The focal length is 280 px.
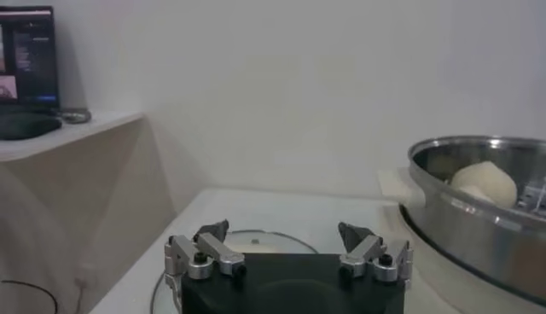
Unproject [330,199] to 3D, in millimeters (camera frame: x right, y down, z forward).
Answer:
(139, 101, 694)

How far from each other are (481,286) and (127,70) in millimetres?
816

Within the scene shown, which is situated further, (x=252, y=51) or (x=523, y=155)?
(x=252, y=51)

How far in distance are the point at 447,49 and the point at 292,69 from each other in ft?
1.071

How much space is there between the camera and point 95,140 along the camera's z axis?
0.810 m

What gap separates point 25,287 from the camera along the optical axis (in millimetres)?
1099

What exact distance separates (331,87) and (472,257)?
47.0cm

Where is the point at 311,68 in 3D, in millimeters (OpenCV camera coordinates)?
(86, -204, 640)

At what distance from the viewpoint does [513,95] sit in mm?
573

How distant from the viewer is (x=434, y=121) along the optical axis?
0.627m

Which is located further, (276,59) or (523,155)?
(276,59)

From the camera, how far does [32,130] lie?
0.520 meters

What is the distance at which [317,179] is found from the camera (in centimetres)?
72.4

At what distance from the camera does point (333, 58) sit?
62.4 centimetres

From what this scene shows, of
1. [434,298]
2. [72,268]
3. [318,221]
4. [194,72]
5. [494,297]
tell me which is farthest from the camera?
[72,268]

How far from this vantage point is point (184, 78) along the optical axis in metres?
0.703

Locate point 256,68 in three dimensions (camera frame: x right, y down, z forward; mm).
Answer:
(-42, -212, 663)

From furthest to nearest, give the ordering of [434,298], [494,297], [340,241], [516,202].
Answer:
[340,241], [516,202], [434,298], [494,297]

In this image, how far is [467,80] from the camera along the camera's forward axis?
1.924 feet

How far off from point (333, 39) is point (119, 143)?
0.643 m

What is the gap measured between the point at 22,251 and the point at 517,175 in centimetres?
146.2

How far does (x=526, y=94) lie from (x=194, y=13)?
28.78 inches

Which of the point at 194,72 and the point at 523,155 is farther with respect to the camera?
the point at 194,72
